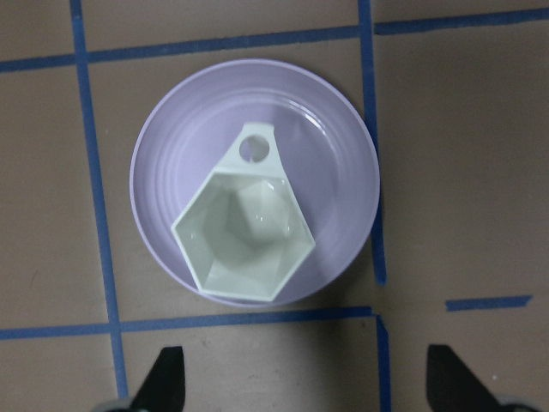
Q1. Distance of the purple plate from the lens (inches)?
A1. I'd estimate 13.5 inches.

